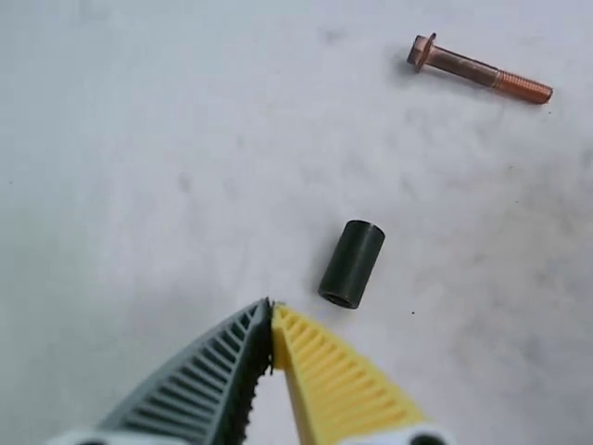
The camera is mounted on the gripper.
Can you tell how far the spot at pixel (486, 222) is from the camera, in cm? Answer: 18.0 cm
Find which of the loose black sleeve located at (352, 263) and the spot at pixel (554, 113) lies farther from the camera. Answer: the spot at pixel (554, 113)
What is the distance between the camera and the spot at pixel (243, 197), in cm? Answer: 18.8 cm
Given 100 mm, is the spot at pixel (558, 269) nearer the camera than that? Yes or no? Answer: no
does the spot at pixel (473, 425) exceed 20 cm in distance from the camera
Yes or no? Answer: no
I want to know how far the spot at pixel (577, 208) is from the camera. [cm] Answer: 18.1 cm
